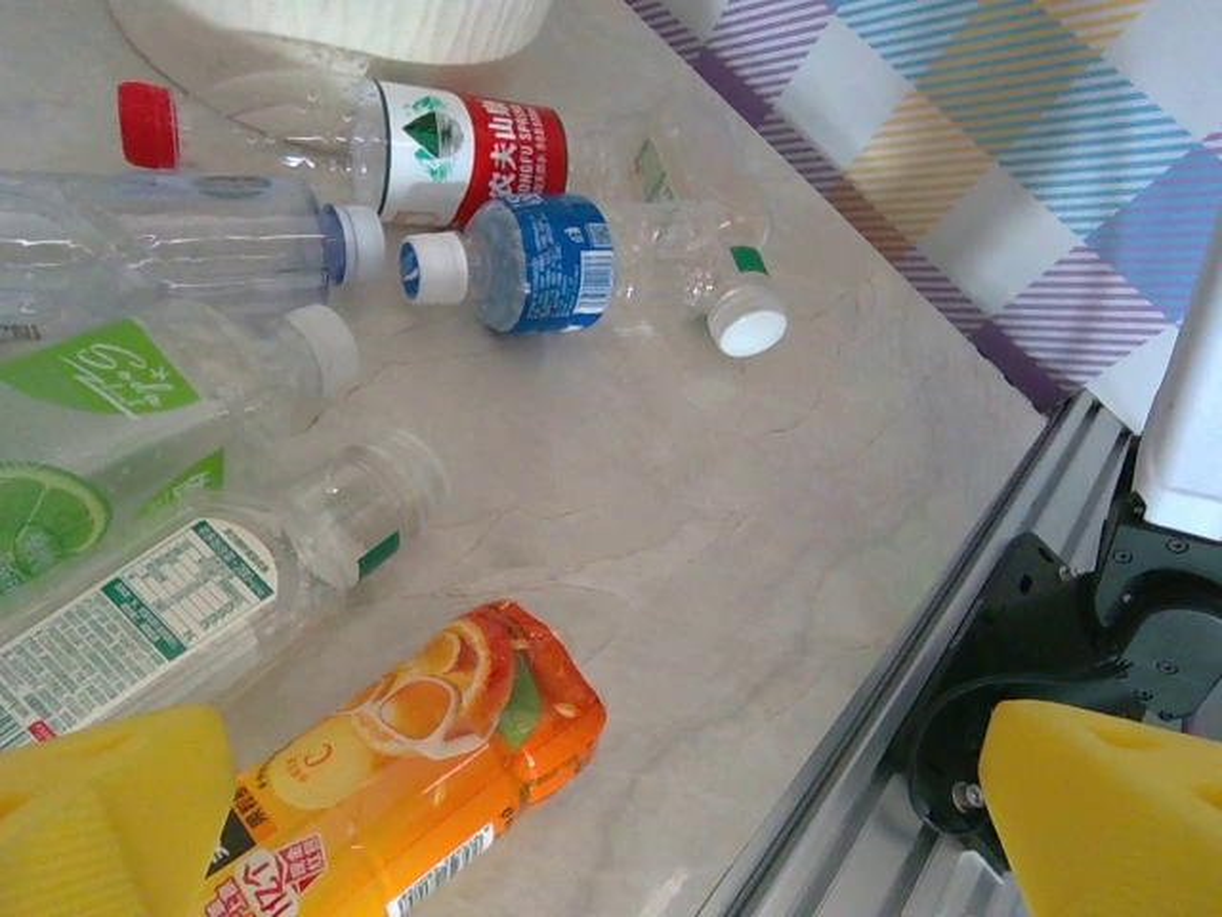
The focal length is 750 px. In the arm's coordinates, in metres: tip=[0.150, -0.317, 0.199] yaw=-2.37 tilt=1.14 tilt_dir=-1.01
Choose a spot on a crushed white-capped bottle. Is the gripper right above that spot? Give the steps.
Crushed white-capped bottle: at (749, 329)
Spot straight below the gripper: (393, 880)
Error right in the image ~ 0.149 m
Error up in the image ~ 0.268 m
Image right, in the arm's axes = (cos(yaw), sin(yaw)) = (cos(-2.37), sin(-2.37)) = (-0.717, -0.697)
Image up, in the arm's axes = (-sin(yaw), cos(yaw)) = (0.697, -0.717)
Move = error right * image right + error up * image up = 0.149 * (-0.717, -0.697) + 0.268 * (0.697, -0.717) = (0.080, -0.296) m
New position = tip + move = (0.150, -0.317) + (0.080, -0.296) = (0.230, -0.613) m
Distance to move = sqrt(0.080**2 + (-0.296)**2) = 0.307 m
Lined up (within 0.02 m)? 0.307 >= 0.02, so no
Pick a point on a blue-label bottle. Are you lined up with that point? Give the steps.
Blue-label bottle: at (554, 264)
Spot straight below the gripper: (393, 880)
Error right in the image ~ 0.031 m
Error up in the image ~ 0.239 m
Image right, in the arm's axes = (cos(yaw), sin(yaw)) = (cos(-2.37), sin(-2.37)) = (-0.717, -0.697)
Image up, in the arm's axes = (-sin(yaw), cos(yaw)) = (0.697, -0.717)
Move = error right * image right + error up * image up = 0.031 * (-0.717, -0.697) + 0.239 * (0.697, -0.717) = (0.144, -0.193) m
New position = tip + move = (0.150, -0.317) + (0.144, -0.193) = (0.294, -0.510) m
Distance to move = sqrt(0.144**2 + (-0.193)**2) = 0.241 m
Lined up (within 0.02 m)? 0.241 >= 0.02, so no
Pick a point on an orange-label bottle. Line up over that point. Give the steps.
Orange-label bottle: at (411, 765)
Spot straight below the gripper: (393, 880)
Error right in the image ~ 0.000 m
Error up in the image ~ 0.027 m
Image right, in the arm's axes = (cos(yaw), sin(yaw)) = (cos(-2.37), sin(-2.37)) = (-0.717, -0.697)
Image up, in the arm's axes = (-sin(yaw), cos(yaw)) = (0.697, -0.717)
Move = error right * image right + error up * image up = 0.000 * (-0.717, -0.697) + 0.027 * (0.697, -0.717) = (0.019, -0.019) m
New position = tip + move = (0.150, -0.317) + (0.019, -0.019) = (0.169, -0.336) m
Distance to move = sqrt(0.019**2 + (-0.019)**2) = 0.027 m
Lined up before the move (within 0.02 m)? 0.027 >= 0.02, so no
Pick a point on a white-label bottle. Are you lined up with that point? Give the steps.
White-label bottle: at (134, 621)
Spot straight below the gripper: (393, 880)
Error right in the image ~ -0.075 m
Error up in the image ~ 0.053 m
Image right, in the arm's axes = (cos(yaw), sin(yaw)) = (cos(-2.37), sin(-2.37)) = (-0.717, -0.697)
Image up, in the arm's axes = (-sin(yaw), cos(yaw)) = (0.697, -0.717)
Move = error right * image right + error up * image up = -0.075 * (-0.717, -0.697) + 0.053 * (0.697, -0.717) = (0.091, 0.014) m
New position = tip + move = (0.150, -0.317) + (0.091, 0.014) = (0.241, -0.303) m
Distance to move = sqrt(0.091**2 + 0.014**2) = 0.092 m
Lined up (within 0.02 m)? 0.092 >= 0.02, so no
